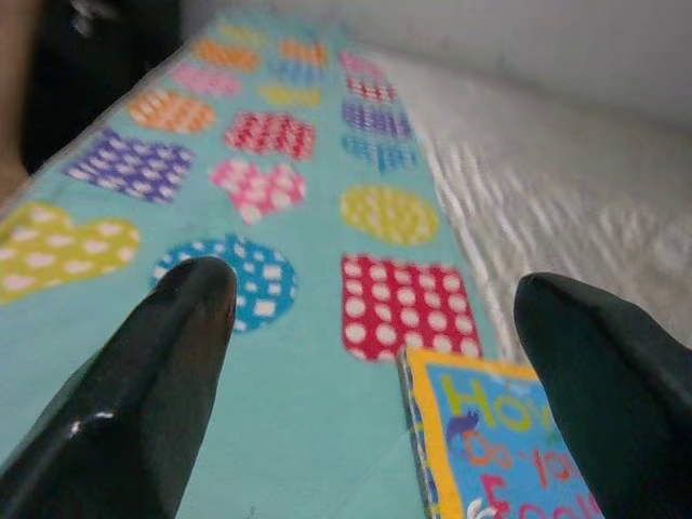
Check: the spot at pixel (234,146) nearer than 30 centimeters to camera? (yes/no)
No.
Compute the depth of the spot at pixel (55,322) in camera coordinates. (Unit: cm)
Its depth is about 33.2 centimeters.
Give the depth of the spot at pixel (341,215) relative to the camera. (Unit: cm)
Depth: 54.6 centimeters.
